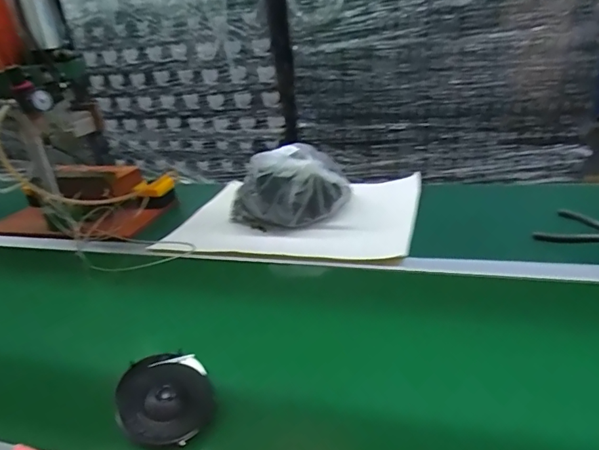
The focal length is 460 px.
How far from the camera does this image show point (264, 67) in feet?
6.986

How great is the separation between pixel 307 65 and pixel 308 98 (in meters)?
0.145

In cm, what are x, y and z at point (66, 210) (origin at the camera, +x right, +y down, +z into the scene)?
(-48.2, -3.0, 96.3)

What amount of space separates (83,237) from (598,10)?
1.818m

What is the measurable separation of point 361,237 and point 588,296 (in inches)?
15.85

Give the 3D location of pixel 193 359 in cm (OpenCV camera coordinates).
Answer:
(-12.7, 16.1, 54.7)

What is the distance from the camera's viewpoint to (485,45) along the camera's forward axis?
181.0 cm

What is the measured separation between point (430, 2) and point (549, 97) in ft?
2.003

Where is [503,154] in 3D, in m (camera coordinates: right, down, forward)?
(0.887, -0.306, 1.982)

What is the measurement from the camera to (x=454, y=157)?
2.050m

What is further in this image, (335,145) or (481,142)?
(335,145)

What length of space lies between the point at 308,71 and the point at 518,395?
178.0cm

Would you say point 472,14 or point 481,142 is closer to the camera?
point 472,14

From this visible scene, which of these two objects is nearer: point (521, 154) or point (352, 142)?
point (521, 154)

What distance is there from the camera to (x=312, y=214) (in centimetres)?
89.0

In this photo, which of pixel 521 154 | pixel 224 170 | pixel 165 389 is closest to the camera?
pixel 165 389

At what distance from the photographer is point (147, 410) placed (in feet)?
1.534

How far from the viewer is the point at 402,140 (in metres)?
2.115

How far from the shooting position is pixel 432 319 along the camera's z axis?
0.709m

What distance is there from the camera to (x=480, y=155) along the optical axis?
2.019 meters

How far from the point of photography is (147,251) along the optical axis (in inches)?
34.53

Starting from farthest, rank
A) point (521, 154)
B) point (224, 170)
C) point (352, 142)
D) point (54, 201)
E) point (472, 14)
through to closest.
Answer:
point (224, 170) > point (352, 142) > point (521, 154) > point (472, 14) > point (54, 201)

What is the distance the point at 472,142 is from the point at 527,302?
1.495 m
